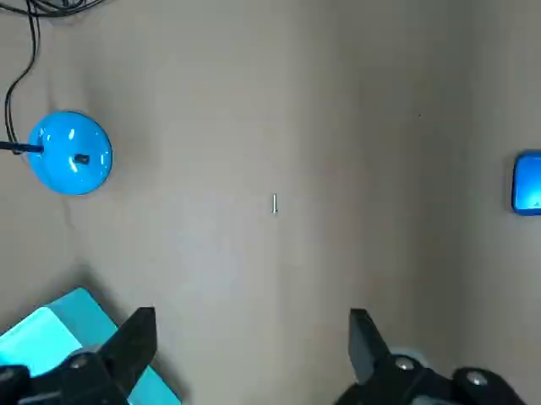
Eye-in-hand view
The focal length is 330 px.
The screw at x=275, y=204 is at a depth of 57.6 centimeters.
In camera coordinates, pixel x=323, y=54 has a depth of 53.6 centimeters.
The z-distance from the camera to pixel x=314, y=197 is 57.3 centimeters.
From the look of it, pixel x=273, y=378 is 62.8 centimeters from the camera.
The z-distance from the camera to pixel x=511, y=80 is 54.0 centimeters.
In this image, the depth of pixel x=235, y=255 is roughly 59.1 centimeters.
From the lens, pixel x=159, y=254 is about 59.1 centimeters away.
Taking depth into account, pixel x=405, y=214 and pixel x=323, y=54 are 30.7 centimeters apart.
